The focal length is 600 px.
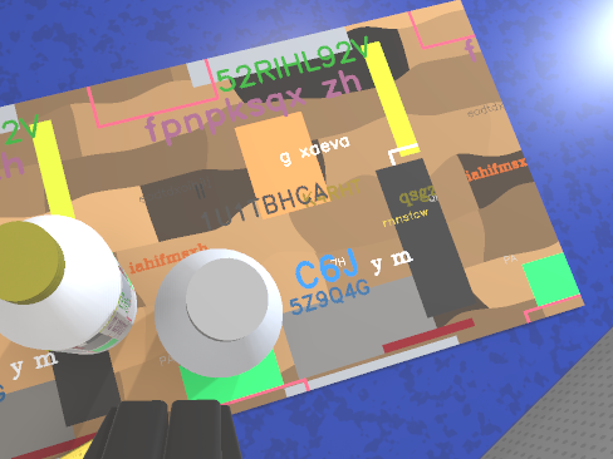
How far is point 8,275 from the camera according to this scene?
20.6 cm

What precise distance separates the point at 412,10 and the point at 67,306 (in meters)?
0.35

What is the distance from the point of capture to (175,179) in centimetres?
40.2

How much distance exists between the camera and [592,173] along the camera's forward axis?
468 millimetres

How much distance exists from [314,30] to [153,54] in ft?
0.39

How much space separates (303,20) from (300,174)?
12.1 cm

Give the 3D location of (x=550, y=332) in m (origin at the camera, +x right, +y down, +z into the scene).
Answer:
(0.163, 0.071, 0.434)

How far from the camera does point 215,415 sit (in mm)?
107

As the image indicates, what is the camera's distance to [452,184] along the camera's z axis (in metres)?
0.44

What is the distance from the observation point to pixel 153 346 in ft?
1.23

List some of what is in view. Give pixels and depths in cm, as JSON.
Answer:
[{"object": "bottle", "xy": [65, 284], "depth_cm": 23.0}]

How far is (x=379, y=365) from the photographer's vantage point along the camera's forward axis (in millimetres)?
402

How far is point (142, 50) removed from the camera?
0.42 metres

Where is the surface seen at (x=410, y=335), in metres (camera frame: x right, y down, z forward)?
(0.067, 0.070, 0.411)
